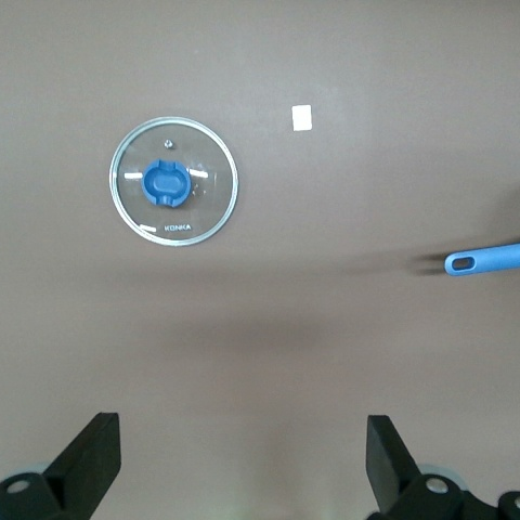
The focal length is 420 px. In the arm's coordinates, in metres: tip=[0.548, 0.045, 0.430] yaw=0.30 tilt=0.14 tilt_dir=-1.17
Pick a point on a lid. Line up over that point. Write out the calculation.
Lid: at (173, 172)
Where the gripper would land: (260, 238)
Offset right in the image ≈ -0.106 m
Offset up in the image ≈ 0.094 m
Image right, in the arm's axes = (cos(yaw), sin(yaw)) = (cos(0.30), sin(0.30)) = (0.955, 0.296)
Image up, in the arm's axes = (-sin(yaw), cos(yaw)) = (-0.296, 0.955)
Move = offset right · image right + offset up · image up = -0.106 · (0.955, 0.296) + 0.094 · (-0.296, 0.955) = (-0.129, 0.058) m
New position = tip + move = (0.548, 0.045) + (-0.129, 0.058) = (0.419, 0.103) m
Length of the move = √((-0.129)² + 0.058²) = 0.141 m
Already lined up (within 0.02 m)? 0.141 ≥ 0.02, so no
